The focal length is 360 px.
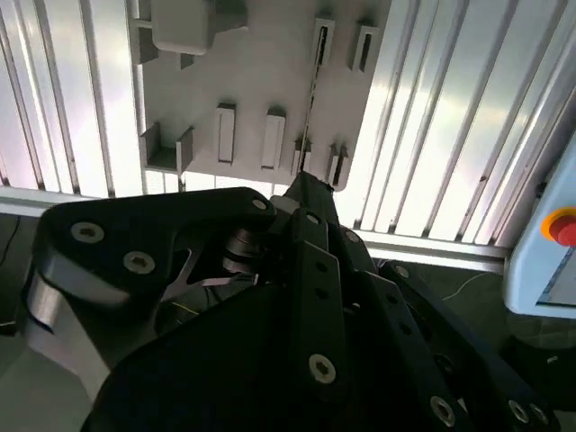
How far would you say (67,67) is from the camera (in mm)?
328

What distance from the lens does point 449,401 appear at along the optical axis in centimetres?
6.8

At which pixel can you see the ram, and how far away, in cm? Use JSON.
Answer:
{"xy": [312, 100], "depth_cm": 32.8}

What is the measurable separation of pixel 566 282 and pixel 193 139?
0.427 meters

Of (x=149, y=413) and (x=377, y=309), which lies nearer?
(x=149, y=413)

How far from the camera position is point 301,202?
0.475ft

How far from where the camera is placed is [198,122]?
34.4cm

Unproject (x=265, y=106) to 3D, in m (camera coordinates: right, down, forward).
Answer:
(-0.020, -0.101, 0.333)

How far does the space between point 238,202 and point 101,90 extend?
1.005 ft

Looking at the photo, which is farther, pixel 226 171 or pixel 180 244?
pixel 226 171

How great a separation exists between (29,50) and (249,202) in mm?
341

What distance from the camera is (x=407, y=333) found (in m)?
0.085

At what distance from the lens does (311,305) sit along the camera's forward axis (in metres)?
0.078

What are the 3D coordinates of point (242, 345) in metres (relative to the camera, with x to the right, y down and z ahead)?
(-0.009, 0.026, 0.070)

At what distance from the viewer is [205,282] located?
0.109 meters

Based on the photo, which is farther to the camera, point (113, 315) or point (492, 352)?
point (492, 352)

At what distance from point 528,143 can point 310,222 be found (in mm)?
335

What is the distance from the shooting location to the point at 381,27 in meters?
0.298
